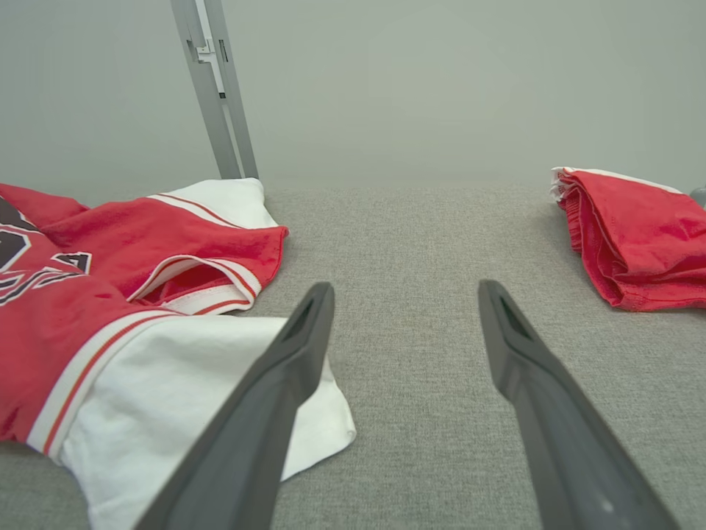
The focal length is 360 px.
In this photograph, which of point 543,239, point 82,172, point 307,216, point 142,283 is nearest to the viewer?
point 142,283

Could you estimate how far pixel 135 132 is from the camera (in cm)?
76.4

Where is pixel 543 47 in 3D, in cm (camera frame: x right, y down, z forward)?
(33.0, -37.8, 59.3)

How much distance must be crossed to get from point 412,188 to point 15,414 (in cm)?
37.4

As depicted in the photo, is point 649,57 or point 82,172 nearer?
point 649,57

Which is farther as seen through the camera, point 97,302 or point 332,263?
point 332,263

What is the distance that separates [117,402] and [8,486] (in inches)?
3.31

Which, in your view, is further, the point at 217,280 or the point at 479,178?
the point at 479,178

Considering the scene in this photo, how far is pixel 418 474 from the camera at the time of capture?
17.1 cm

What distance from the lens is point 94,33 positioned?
667 millimetres

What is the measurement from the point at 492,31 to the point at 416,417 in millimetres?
656

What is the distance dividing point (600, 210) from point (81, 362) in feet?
1.07

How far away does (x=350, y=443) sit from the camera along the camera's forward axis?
184 mm

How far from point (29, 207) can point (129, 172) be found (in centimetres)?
55.6

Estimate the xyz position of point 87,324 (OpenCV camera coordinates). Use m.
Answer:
(-0.124, 0.028, 0.182)

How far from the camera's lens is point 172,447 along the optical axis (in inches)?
6.56

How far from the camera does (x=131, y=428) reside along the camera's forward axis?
0.542 ft

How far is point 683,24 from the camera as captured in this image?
0.54m

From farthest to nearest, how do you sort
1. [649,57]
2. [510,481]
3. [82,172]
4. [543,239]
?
[82,172] → [649,57] → [543,239] → [510,481]

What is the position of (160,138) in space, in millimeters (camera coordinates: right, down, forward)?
(-383, -254, 767)

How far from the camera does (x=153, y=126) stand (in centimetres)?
75.4

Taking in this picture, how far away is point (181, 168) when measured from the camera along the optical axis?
80.0cm

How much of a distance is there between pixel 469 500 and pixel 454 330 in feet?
0.33
